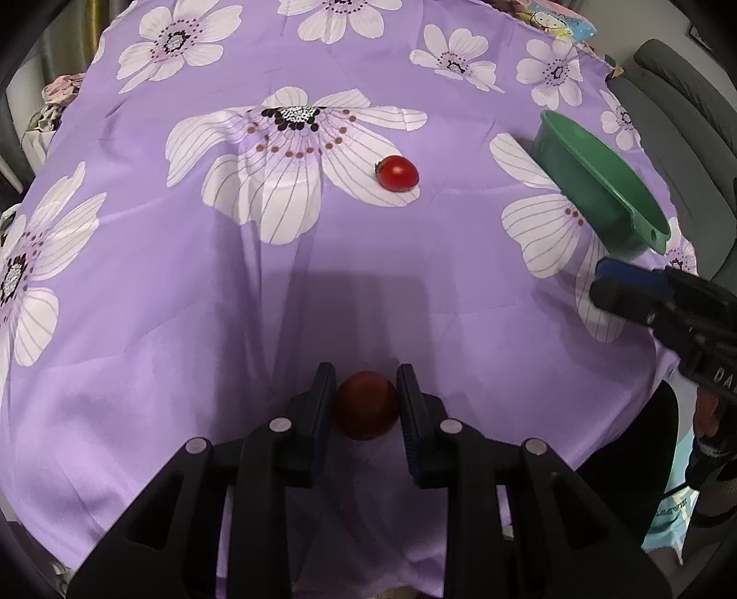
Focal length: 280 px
When you look at this picture and think about how far things are from the camera, which would you say is nearer, the spot at pixel <365, 124> or the spot at pixel <430, 302>? Answer: the spot at pixel <430, 302>
For this image, determine the depth of the spot at pixel <416, 368>. Roughly is fine. Spell it out. Answer: fourteen centimetres
distance from camera to the spot at pixel <297, 284>? Roughly is fine. Spell it out. Answer: fifteen centimetres
Need depth of the spot at pixel <257, 149> from the camera. Roughly is fine. Spell it out. Answer: eighteen centimetres
Estimate how far from the lens the spot at pixel <368, 237> is. Roughly is fine. Spell it out. Answer: seventeen centimetres
The spot at pixel <292, 263> — depth? Roughly is fine. Spell it out. Answer: fifteen centimetres
